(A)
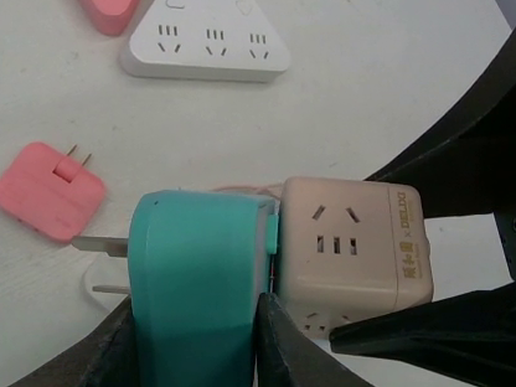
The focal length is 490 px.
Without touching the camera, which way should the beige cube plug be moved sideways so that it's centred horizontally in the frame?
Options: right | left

left

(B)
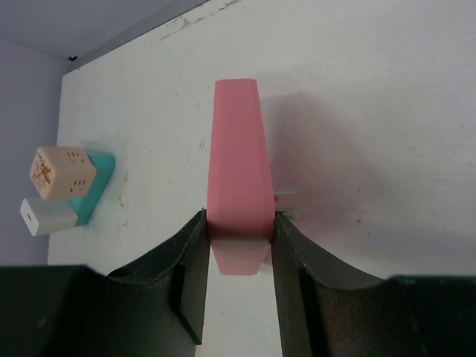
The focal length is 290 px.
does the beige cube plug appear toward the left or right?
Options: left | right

left

